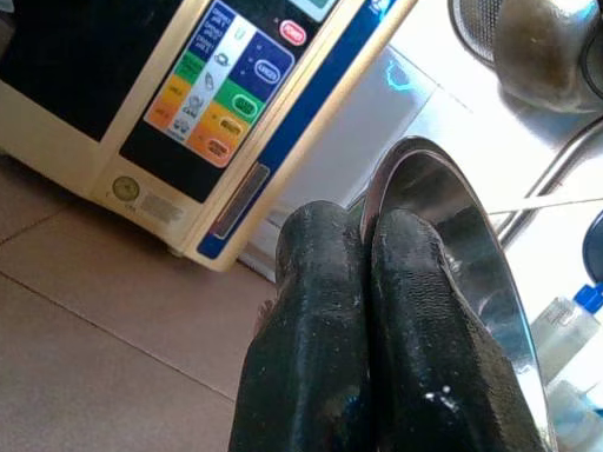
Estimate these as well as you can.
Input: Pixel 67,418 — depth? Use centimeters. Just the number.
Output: 22.0
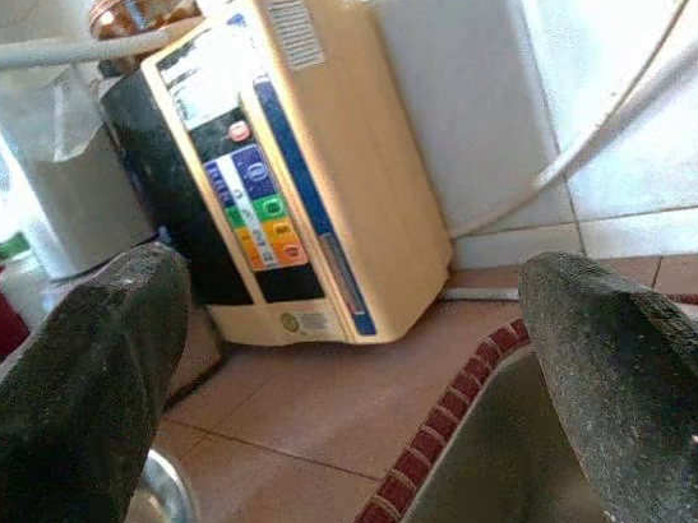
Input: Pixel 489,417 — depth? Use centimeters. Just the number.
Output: 35.0
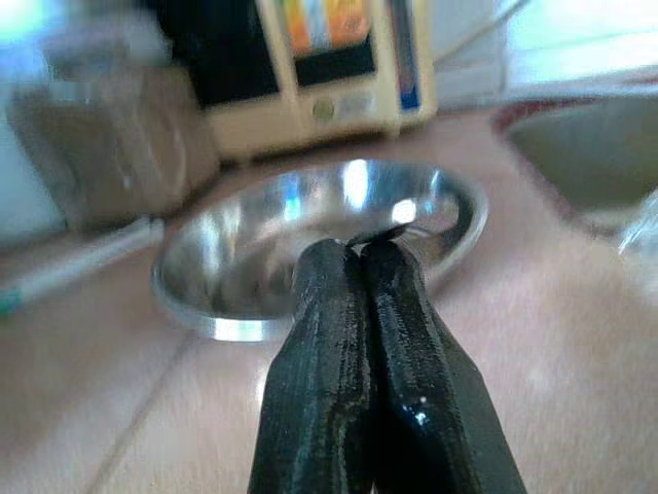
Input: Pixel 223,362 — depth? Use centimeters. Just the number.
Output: 17.6
